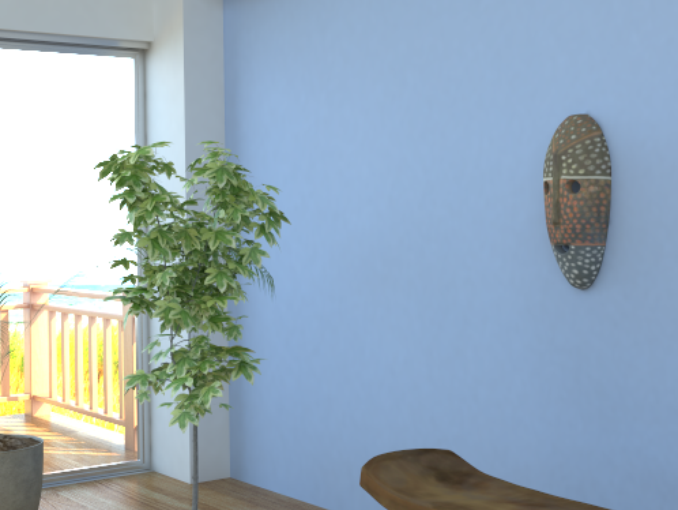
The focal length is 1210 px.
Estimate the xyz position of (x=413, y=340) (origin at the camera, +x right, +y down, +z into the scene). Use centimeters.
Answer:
(27, 31, 440)

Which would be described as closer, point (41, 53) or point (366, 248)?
point (366, 248)

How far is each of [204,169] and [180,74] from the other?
78.0 inches

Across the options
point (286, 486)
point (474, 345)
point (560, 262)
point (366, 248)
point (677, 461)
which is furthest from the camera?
point (286, 486)

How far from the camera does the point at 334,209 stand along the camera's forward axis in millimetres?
4806

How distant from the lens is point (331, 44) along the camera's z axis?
4782 mm

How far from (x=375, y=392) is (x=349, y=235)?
615 mm

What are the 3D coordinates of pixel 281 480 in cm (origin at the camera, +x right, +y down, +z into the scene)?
(-24, 96, 520)

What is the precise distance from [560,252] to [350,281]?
126 centimetres

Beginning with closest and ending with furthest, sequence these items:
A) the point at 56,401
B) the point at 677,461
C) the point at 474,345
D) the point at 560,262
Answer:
the point at 677,461 < the point at 560,262 < the point at 474,345 < the point at 56,401

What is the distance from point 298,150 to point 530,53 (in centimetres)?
143

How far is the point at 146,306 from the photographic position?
137 inches

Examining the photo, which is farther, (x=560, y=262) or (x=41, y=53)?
(x=41, y=53)

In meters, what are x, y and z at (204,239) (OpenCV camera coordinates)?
(-0.38, -0.05, 3.48)

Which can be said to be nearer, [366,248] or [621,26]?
[621,26]

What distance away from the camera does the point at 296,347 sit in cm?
507

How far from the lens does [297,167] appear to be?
5.02 metres

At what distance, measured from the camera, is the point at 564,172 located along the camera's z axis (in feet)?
11.7

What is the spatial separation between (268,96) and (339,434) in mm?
1471

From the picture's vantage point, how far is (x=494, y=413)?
13.2 feet

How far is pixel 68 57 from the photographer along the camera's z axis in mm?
5555

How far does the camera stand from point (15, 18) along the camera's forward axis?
5292 millimetres

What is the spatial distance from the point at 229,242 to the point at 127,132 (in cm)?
241
